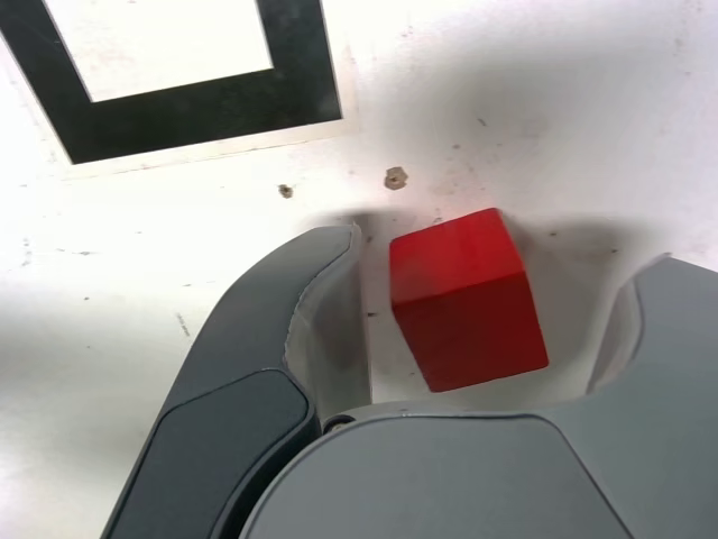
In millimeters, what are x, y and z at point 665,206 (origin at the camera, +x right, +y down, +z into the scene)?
(106, -22, 148)

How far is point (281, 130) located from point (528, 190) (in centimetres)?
8.5

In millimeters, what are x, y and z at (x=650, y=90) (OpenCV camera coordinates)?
(88, -53, 129)

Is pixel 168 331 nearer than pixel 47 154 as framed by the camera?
No

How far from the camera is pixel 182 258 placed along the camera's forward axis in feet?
0.564

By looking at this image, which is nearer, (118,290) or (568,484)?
(568,484)

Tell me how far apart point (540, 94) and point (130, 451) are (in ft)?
0.875

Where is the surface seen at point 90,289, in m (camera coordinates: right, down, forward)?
(-0.112, 0.008, 0.183)

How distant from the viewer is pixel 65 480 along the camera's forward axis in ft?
0.876

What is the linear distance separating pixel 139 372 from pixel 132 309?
0.039m

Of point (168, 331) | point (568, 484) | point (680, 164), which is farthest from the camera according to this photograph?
point (168, 331)

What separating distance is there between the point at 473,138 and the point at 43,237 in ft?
0.544

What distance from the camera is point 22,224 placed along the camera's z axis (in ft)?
0.549

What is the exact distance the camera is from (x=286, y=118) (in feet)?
0.459

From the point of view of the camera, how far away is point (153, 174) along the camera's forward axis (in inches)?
6.02

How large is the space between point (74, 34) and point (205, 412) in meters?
0.126

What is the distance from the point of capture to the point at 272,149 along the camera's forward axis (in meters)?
0.146

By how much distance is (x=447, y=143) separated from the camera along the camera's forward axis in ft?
0.463

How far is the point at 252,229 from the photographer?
0.535 ft

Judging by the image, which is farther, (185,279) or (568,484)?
(185,279)

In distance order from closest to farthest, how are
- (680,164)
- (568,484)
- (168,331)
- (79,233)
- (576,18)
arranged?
(568,484)
(576,18)
(680,164)
(79,233)
(168,331)

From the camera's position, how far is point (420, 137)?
14.1 centimetres

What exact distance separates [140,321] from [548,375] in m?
0.182
